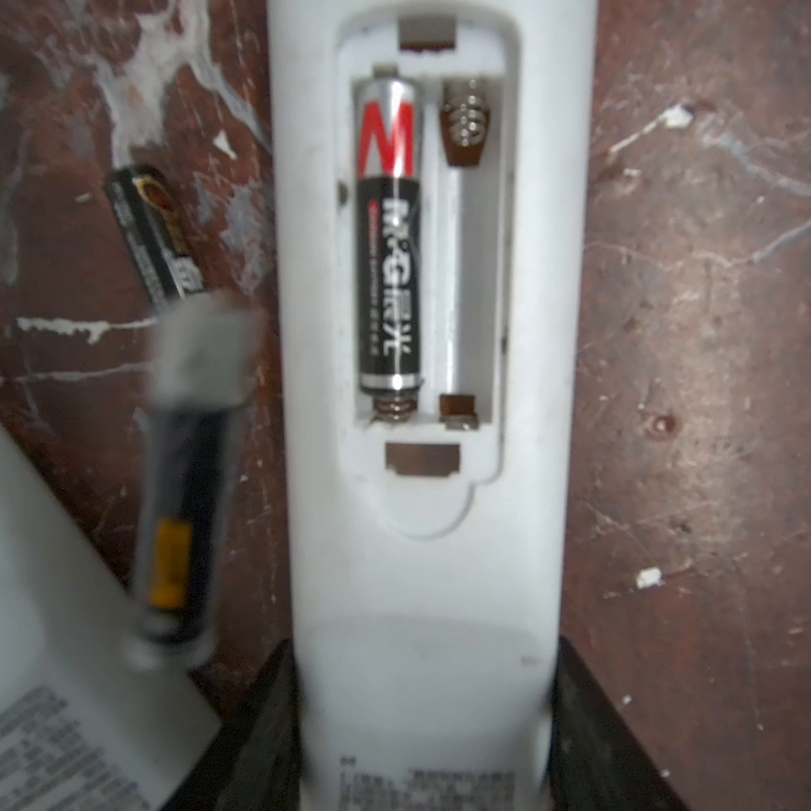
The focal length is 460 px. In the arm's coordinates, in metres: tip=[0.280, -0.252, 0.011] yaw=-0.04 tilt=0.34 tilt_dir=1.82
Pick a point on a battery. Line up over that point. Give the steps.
Battery: at (386, 96)
Spot straight below the gripper: (423, 667)
Gap right in the image: about -0.004 m
Gap up in the image: about 0.095 m
Image right, in the arm's axes = (cos(yaw), sin(yaw)) = (cos(-0.04), sin(-0.04)) = (0.999, -0.040)
Image up, in the arm's axes = (-sin(yaw), cos(yaw)) = (0.040, 0.999)
Move = gap right * image right + gap up * image up = -0.004 * (0.999, -0.040) + 0.095 * (0.040, 0.999) = (0.000, 0.095) m
Target = tip + move = (0.280, -0.252) + (0.000, 0.095) = (0.280, -0.157) m
Distance to move = sqrt(0.000^2 + 0.095^2) = 0.095 m
Lined up already (within 0.02 m)? 0.095 >= 0.02, so no
